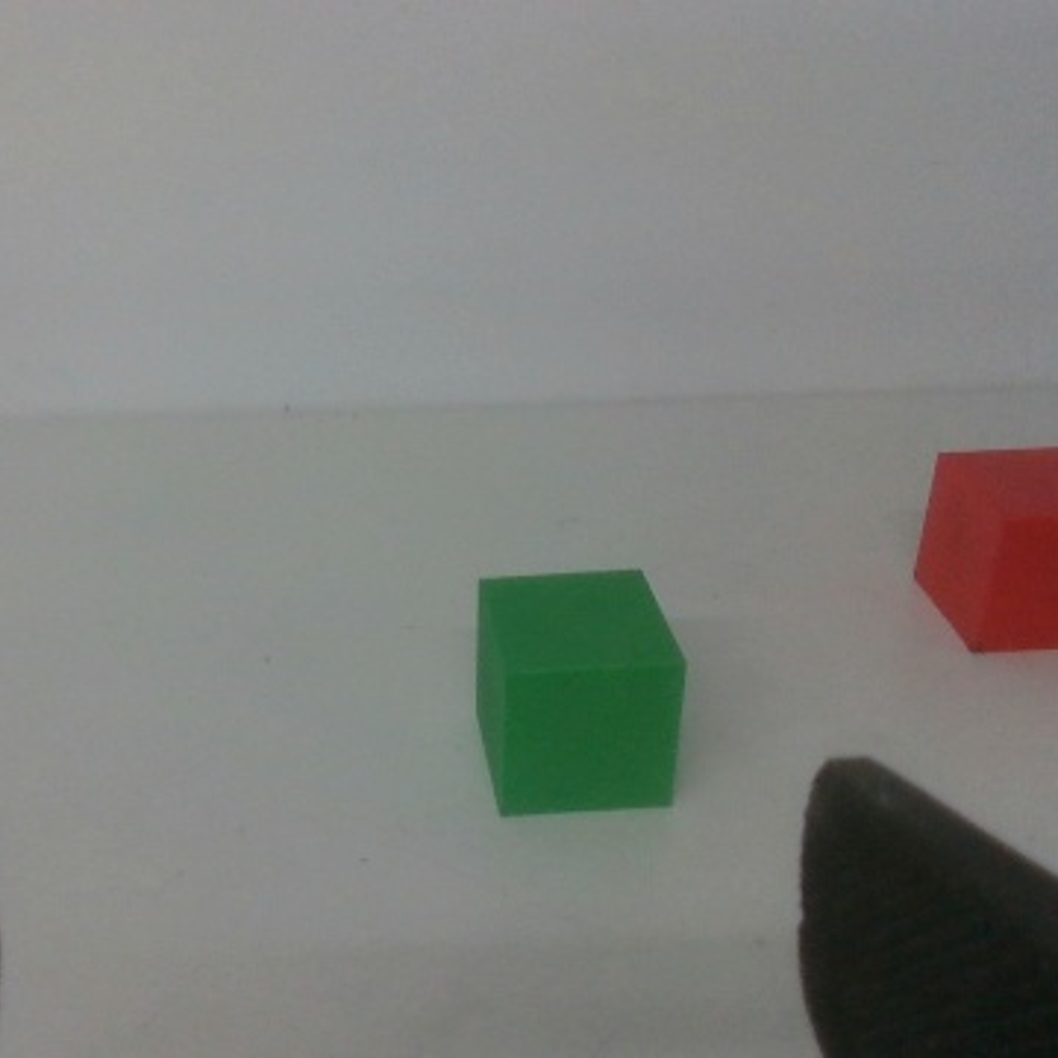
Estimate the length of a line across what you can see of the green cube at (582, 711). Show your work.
Physical size ≈ 6.7 cm
Opposite edges: (575, 575), (588, 810)
Size in the image = √((588 - 575)² + (810 - 575)²) = 235 px
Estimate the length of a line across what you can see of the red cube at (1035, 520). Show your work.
Physical size ≈ 6.9 cm
Opposite edges: (1035, 448), (1035, 650)
Size in the image = 650 - 448 = 202 px
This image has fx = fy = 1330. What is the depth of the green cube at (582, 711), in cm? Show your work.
Distance from the camera = focal length × physical size / size in the image = 1330 × 6.7 / 235 = 37.9 cm
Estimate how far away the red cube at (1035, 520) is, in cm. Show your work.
Distance from the camera = focal length × physical size / size in the image = 1330 × 6.9 / 202 = 45.4 cm
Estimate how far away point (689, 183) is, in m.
0.60
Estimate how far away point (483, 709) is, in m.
0.40
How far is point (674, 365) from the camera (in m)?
0.64
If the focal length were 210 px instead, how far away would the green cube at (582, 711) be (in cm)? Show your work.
Distance from the camera = focal length × physical size / size in the image = 210 × 6.7 / 235 = 6.0 cm
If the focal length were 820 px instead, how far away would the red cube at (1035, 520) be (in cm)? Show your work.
Distance from the camera = focal length × physical size / size in the image = 820 × 6.9 / 202 = 28.0 cm
